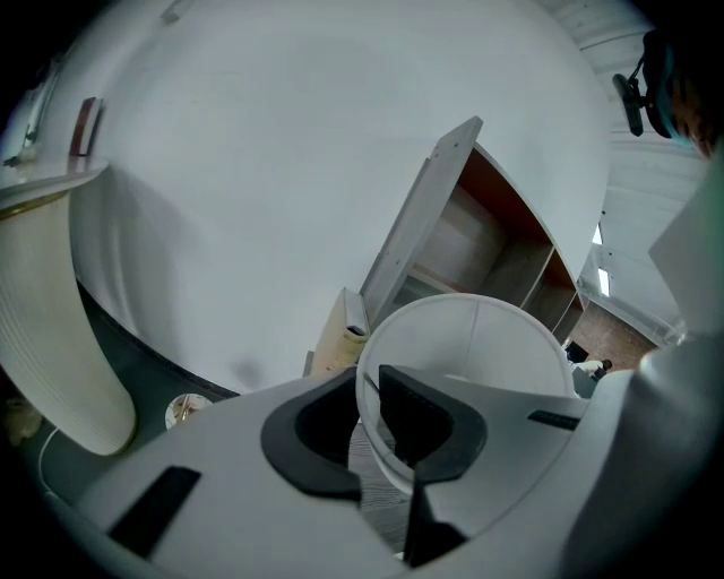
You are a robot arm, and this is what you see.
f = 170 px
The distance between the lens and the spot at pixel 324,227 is 33.2 cm.
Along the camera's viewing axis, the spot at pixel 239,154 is 24.6 cm out.
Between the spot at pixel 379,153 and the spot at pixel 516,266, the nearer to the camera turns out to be the spot at pixel 379,153.
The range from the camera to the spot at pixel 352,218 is 33.1 cm.
